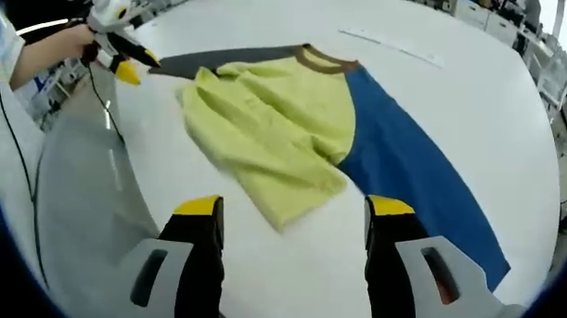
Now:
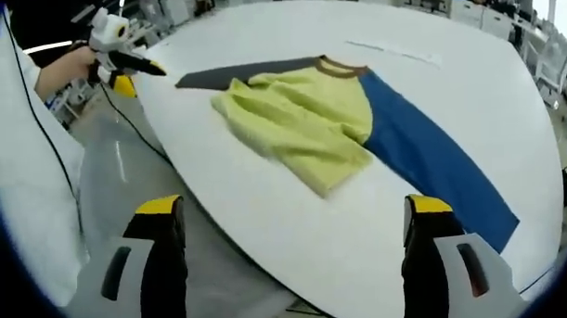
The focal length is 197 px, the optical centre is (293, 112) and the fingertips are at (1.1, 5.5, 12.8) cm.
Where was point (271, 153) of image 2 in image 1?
[225, 166]
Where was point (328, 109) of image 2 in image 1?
[300, 113]
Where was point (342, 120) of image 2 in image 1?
[315, 130]
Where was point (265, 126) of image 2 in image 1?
[221, 130]
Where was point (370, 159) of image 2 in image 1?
[344, 185]
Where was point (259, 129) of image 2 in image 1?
[212, 133]
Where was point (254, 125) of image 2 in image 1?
[208, 128]
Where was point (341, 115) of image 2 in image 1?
[316, 121]
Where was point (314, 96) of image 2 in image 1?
[286, 95]
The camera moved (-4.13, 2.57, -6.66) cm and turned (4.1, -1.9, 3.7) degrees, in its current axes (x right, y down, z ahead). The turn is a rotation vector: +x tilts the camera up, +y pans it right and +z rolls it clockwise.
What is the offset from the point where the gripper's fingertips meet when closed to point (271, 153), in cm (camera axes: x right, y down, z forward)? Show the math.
Same point in image 1: (225, 166)
Lens distortion: too large to triangulate
Estimated depth ~ 29.8 cm
Right of the camera = (x - centre x) * depth / focal length = (271 - 293) * 29.8 / 197 = -3.3 cm
Down from the camera = (y - centre y) * depth / focal length = (153 - 112) * 29.8 / 197 = 6.2 cm
From the fingertips = (right, down, depth) - fingertips = (-3.3, 6.2, 29.8) - (1.1, 5.5, 12.8) = (-4.4, 0.7, 17.0) cm
Between the fingers? no
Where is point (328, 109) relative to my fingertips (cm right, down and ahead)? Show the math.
Same point in image 1: (300, 113)
Lens distortion: small
With the camera's turn undone = (300, 113) rotated by (-4.1, 1.9, -3.7) degrees = (307, 126)
Parallax in x = 307 - 328 = -21 px
Pixels from centre = 307 - 293 = 14 px
Depth = (focal length * move right - pixels from centre * move ahead) / parallax = (197 * (-4.13) - 14 * (-6.66)) / (-21) = (-813.61 - (-93.24)) / (-21) = -720.37 / (-21) = 34.3 cm
Right of the camera = (x - centre x) * depth / focal length = (328 - 293) * 34.3 / 197 = 6.1 cm
Down from the camera = (y - centre y) * depth / focal length = (109 - 112) * 34.3 / 197 = -0.5 cm
From the fingertips = (right, down, depth) - fingertips = (6.1, -0.5, 34.3) - (1.1, 5.5, 12.8) = (5.0, -6.0, 21.5) cm
Between the fingers? no
